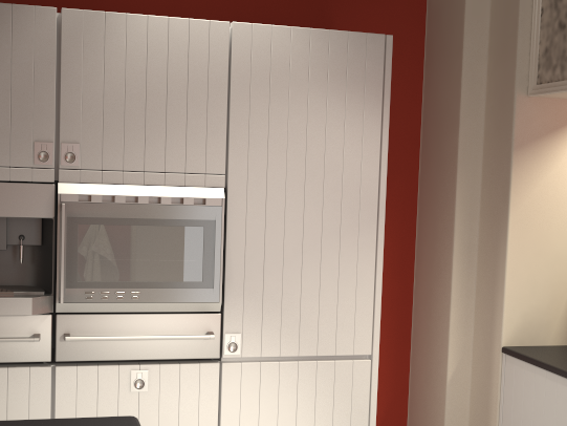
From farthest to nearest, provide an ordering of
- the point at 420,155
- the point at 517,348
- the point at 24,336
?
1. the point at 420,155
2. the point at 517,348
3. the point at 24,336

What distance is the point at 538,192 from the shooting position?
393cm

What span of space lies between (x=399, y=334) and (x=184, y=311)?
4.66 ft

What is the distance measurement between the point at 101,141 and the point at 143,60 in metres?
0.33

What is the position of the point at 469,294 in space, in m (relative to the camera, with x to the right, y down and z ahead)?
(0.84, 0.37, 4.17)

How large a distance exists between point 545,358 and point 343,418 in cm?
84

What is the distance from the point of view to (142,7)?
4162 mm

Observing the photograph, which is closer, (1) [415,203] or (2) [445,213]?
(2) [445,213]

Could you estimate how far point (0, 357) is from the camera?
3.37m

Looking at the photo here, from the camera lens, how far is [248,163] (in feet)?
11.7

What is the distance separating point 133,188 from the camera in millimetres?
3449

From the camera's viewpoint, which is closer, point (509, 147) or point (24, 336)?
point (24, 336)

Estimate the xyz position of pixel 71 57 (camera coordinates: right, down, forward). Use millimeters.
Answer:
(-760, -558, 3381)

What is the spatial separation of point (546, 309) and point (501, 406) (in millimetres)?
462

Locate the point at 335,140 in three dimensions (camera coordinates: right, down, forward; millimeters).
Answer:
(206, -284, 3651)

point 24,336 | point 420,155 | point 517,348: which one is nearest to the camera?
point 24,336

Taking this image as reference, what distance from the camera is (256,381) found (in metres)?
3.62

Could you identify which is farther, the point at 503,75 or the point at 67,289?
the point at 503,75

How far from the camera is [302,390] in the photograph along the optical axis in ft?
12.0

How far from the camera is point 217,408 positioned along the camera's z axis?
3.58 m

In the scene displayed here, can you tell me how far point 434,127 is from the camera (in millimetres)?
4378

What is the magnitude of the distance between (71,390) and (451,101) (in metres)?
2.08

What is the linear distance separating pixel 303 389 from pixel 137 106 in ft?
4.17
